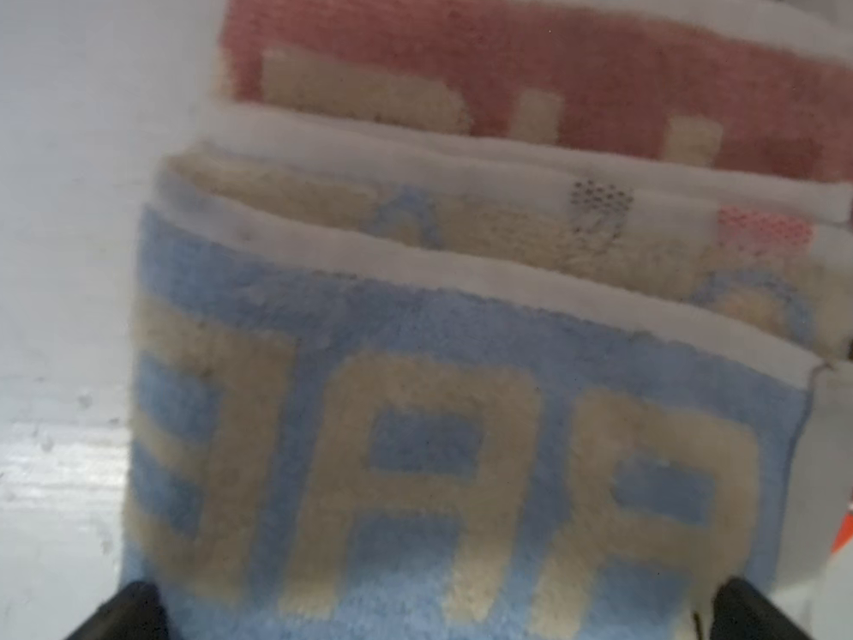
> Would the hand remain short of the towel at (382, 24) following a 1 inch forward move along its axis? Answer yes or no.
Yes
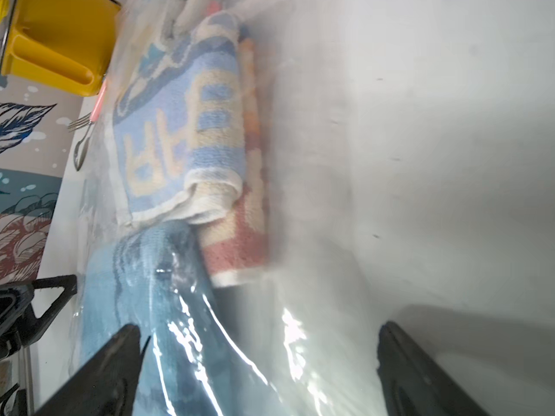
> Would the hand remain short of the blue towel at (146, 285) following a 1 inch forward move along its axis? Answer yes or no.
Yes
